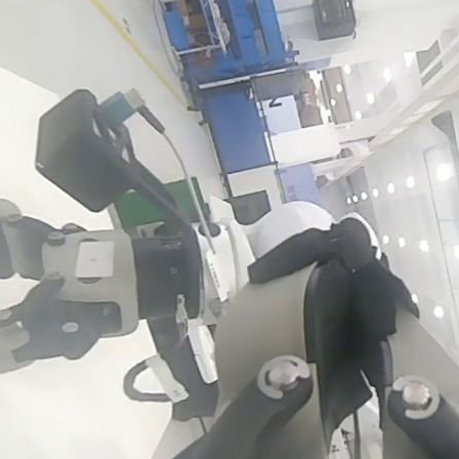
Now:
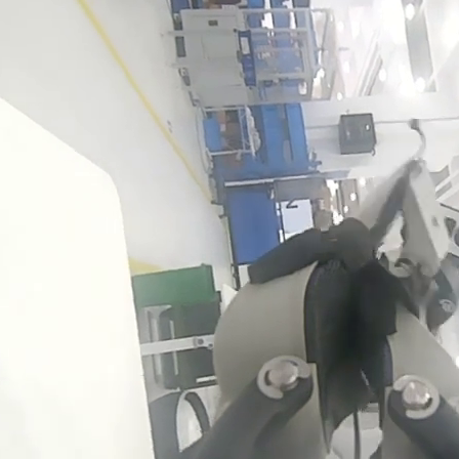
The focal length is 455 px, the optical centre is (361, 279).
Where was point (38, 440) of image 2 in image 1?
hidden
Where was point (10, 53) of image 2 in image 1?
out of view
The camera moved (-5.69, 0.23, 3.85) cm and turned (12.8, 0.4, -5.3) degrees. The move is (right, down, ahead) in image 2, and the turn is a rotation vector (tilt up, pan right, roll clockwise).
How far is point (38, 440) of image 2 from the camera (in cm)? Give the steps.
Match in image 1: hidden, so can't triangulate
Depth by eye: about 45.2 cm
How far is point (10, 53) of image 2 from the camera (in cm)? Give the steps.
Match in image 1: out of view, so can't triangulate
Depth by eye: about 178.2 cm
